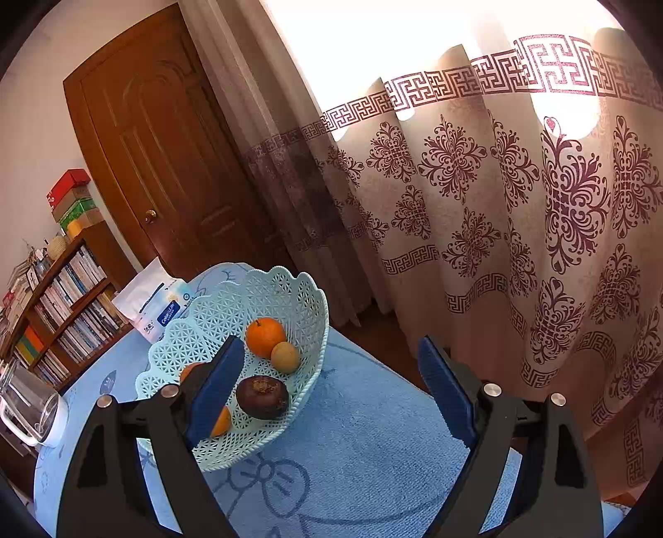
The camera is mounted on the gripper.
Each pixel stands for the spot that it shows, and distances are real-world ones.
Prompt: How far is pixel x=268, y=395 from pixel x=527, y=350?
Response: 354 mm

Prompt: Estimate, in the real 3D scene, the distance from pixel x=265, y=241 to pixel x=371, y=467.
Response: 1310 mm

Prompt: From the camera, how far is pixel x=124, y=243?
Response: 1042 mm

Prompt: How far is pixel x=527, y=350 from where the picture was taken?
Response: 277 mm

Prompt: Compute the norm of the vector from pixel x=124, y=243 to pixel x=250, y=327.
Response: 1328 mm

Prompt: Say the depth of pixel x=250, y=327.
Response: 230 mm

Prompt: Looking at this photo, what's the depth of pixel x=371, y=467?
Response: 121 mm

